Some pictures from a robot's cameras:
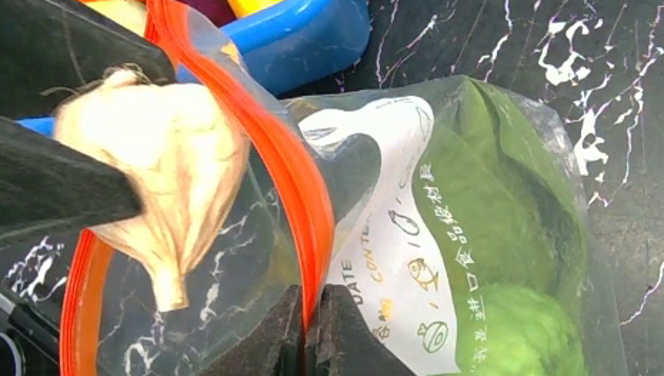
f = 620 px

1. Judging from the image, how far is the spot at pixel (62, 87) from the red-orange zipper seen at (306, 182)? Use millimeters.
72 mm
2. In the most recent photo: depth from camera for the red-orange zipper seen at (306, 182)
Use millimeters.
133 mm
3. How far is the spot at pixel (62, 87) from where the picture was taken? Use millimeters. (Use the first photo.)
159 mm
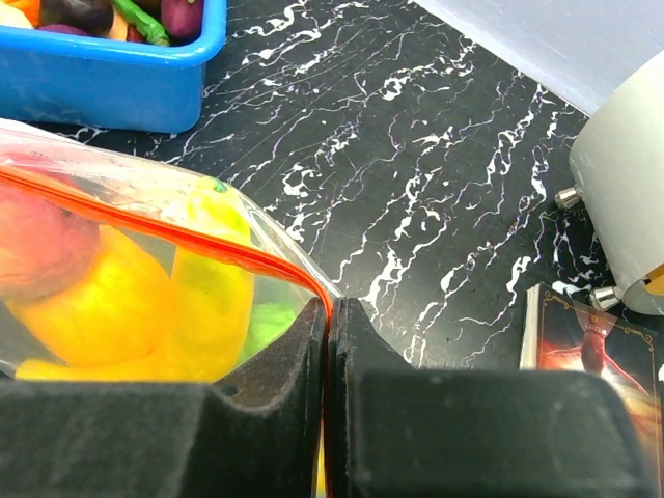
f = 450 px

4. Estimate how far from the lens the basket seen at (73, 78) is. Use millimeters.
378 mm
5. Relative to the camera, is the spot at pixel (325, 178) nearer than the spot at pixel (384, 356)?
no
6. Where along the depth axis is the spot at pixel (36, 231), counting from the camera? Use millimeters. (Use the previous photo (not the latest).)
137 mm
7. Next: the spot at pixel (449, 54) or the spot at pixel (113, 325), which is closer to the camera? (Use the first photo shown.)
the spot at pixel (449, 54)
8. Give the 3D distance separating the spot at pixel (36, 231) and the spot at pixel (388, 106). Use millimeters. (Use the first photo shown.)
103 mm
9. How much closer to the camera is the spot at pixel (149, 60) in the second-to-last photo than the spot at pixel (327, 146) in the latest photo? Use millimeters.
341 mm
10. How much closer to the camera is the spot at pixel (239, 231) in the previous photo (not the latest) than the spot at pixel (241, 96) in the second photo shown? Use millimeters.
67 mm
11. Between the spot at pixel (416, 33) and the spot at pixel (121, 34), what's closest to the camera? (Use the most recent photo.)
the spot at pixel (121, 34)
